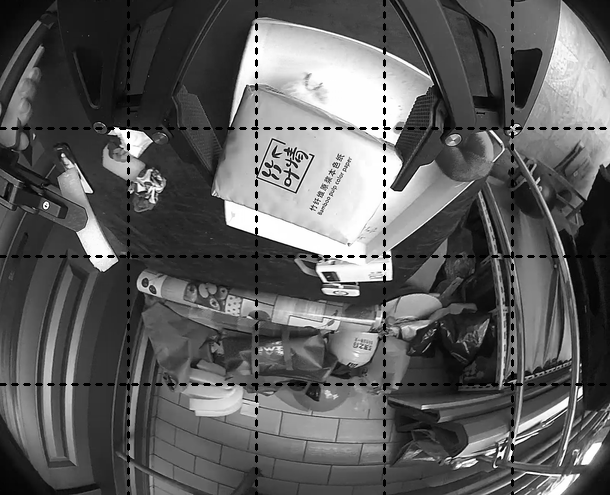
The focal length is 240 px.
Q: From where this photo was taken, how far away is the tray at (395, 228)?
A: It's roughly 332 millimetres from the lens.
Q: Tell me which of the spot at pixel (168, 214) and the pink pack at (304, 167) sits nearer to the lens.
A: The pink pack at (304, 167), it seems.
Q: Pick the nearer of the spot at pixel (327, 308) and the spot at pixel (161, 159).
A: The spot at pixel (161, 159) is in front.
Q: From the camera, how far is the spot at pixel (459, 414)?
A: It's about 460 millimetres away.
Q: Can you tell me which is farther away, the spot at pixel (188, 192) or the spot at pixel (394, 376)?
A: It's the spot at pixel (394, 376).
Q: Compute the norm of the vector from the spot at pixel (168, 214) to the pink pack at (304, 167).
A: Best guess: 442 millimetres.
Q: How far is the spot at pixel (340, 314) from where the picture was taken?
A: Depth: 701 millimetres.
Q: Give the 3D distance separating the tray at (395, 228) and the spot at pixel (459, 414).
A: It comes to 648 millimetres.
